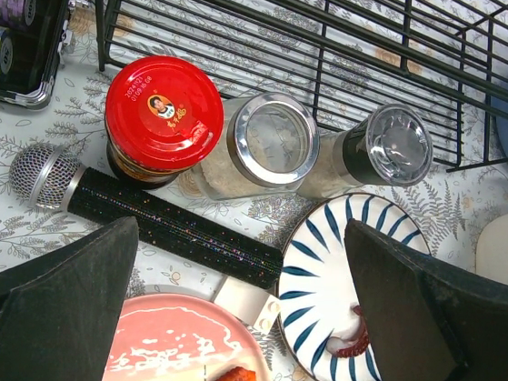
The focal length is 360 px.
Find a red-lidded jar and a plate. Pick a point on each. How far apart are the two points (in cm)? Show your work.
Red-lidded jar: at (164, 112), depth ≈ 19.7 cm
Plate: at (317, 294), depth ≈ 36.0 cm
Offset in the image plane ≈ 19.2 cm
Depth offset = 36.0 - 19.7 = 16.3 cm
Total distance = sqrt(offset in the image plane^2 + depth offset^2) = sqrt(19.2^2 + 16.3^2) = 25.2 cm
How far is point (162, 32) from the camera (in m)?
0.342
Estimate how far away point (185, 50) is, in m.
0.346
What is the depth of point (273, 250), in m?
0.325
